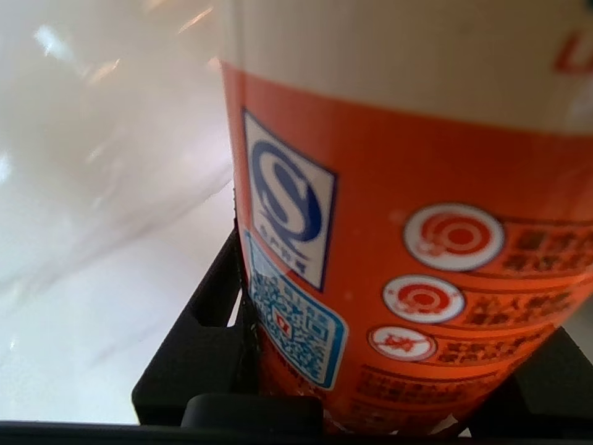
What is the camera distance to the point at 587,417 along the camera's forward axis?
69 millimetres

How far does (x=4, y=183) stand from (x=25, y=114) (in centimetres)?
5.8

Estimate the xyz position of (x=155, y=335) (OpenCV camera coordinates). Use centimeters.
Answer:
(-16.4, 13.2, 47.7)

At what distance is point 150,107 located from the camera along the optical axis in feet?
1.17

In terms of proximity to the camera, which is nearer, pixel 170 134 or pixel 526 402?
pixel 526 402

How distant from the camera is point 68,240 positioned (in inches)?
14.80

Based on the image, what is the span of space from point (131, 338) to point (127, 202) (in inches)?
6.74

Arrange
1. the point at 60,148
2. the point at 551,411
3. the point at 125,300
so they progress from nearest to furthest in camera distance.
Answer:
the point at 551,411 → the point at 60,148 → the point at 125,300

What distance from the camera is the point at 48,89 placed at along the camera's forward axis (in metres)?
0.32

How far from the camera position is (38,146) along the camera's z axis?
0.33m

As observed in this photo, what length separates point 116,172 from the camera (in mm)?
368

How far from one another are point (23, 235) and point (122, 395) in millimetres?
246

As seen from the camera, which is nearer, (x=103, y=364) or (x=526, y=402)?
(x=526, y=402)

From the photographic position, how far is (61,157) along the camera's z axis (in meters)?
0.34

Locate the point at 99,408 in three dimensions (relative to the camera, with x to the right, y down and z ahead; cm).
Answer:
(-23.4, 22.1, 48.5)

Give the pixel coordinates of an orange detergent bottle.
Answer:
(446,186)

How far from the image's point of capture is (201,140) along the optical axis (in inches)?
15.44

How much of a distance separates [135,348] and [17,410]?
124 millimetres
